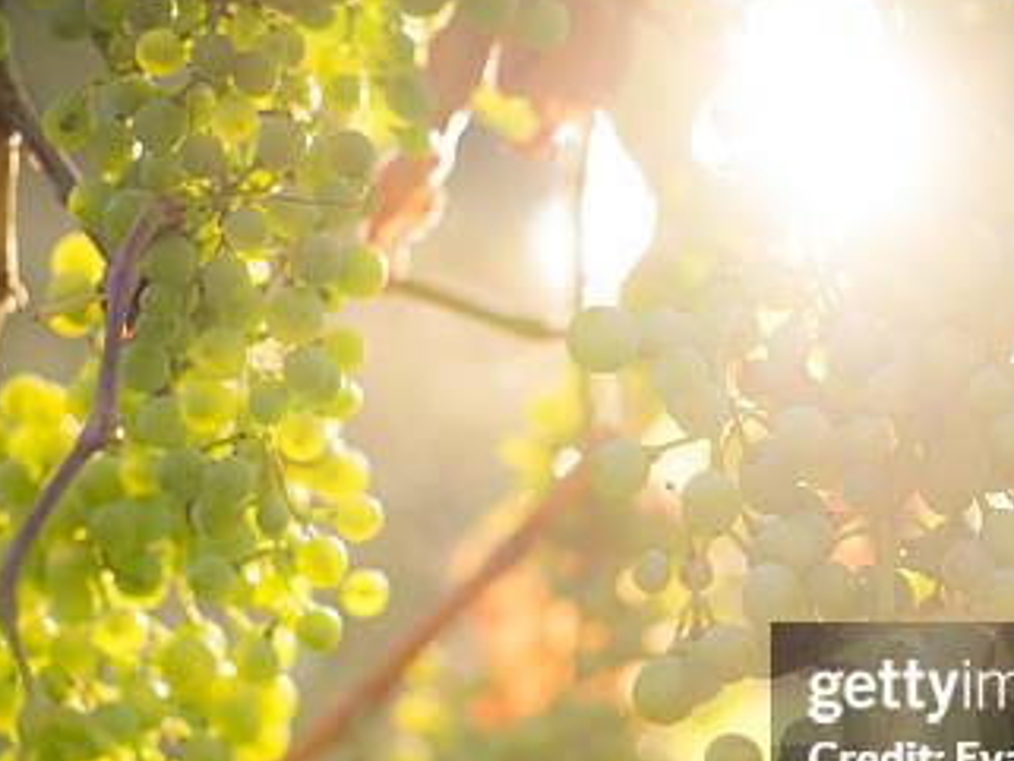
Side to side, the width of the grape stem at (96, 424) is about 0.5 cm.
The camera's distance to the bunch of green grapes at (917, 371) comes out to 54.1 cm.
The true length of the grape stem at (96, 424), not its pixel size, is 9.0 cm.
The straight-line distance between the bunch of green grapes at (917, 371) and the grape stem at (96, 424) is 15.3 cm.
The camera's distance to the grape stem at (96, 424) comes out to 54.9 cm.
